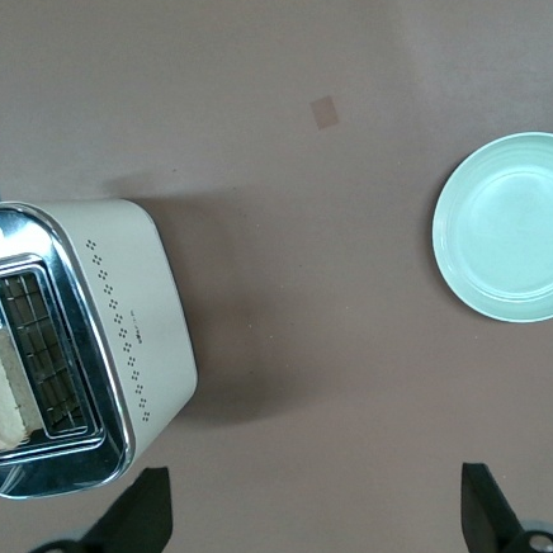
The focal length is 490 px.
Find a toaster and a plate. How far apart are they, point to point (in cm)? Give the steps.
Toaster: at (71, 275), depth ~ 38.2 cm
Plate: at (528, 216), depth ~ 52.7 cm
Difference in the image plane ~ 41.5 cm
Depth difference = 52.7 - 38.2 = 14.5 cm
Distance = sqrt(difference in the image plane**2 + depth difference**2) = sqrt(41.5**2 + 14.5**2) = 44.0 cm
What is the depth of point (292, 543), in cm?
62.9
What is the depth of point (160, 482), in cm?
14.1
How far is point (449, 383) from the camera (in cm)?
57.5
